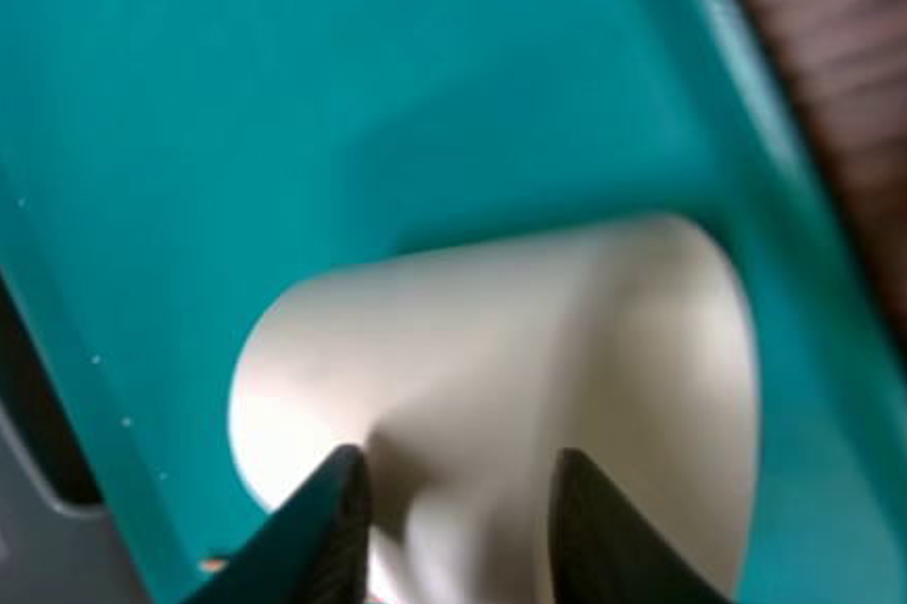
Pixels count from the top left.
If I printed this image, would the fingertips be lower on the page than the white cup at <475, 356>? Yes.
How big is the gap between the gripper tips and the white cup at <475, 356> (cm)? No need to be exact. 2 cm.
